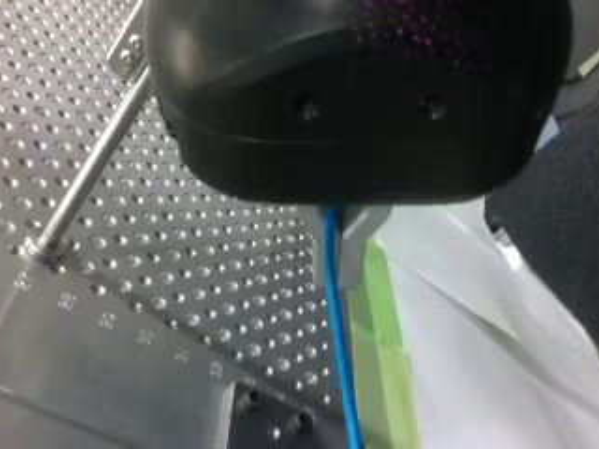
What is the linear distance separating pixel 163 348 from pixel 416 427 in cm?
17.8

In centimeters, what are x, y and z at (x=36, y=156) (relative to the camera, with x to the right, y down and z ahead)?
(-14.4, -3.7, 31.3)

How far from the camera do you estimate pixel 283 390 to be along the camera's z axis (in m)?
0.308

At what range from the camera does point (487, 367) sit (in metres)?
0.485

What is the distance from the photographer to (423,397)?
387mm

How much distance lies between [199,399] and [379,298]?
0.205 metres

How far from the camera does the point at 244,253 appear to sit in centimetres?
37.2

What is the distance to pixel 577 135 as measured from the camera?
857 millimetres

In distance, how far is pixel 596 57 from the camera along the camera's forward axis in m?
1.222

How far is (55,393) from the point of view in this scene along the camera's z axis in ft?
0.745

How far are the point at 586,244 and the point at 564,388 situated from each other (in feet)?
0.848

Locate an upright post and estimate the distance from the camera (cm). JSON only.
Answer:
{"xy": [90, 176], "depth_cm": 24.7}

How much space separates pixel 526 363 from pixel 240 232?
339 millimetres

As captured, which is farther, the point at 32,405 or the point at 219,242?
the point at 219,242

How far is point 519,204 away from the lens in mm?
873

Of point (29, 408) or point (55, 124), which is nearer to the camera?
point (29, 408)

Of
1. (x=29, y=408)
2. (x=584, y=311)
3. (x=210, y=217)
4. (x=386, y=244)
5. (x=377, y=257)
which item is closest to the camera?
(x=29, y=408)

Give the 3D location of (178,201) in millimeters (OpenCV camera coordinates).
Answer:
(-78, -15, 366)

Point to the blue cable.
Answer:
(337, 317)
